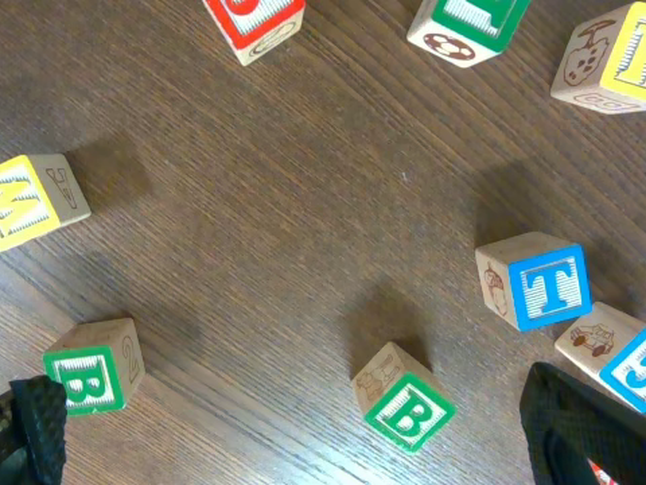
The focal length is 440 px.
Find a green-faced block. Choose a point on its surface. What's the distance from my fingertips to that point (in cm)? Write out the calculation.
Where the fingertips would meet: at (276, 398), depth ≈ 9.5 cm
Green-faced block: at (93, 361), depth ≈ 18.2 cm
Forward = object depth − fingertip depth = 18.2 − 9.5 = 8.7 cm
Right of the fingertips ≈ -7.7 cm
Down from the fingertips ≈ 1.6 cm
Distance = √(forward² + right² + down²) = √(8.7² + (-7.7)² + 1.6²) = 11.7 cm
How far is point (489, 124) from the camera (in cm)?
19.3
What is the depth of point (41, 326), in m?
0.21
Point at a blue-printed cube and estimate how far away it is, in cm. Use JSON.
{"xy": [532, 271], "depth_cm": 17.4}
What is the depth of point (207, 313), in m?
0.21
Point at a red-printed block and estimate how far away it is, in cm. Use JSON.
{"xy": [257, 22], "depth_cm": 15.6}
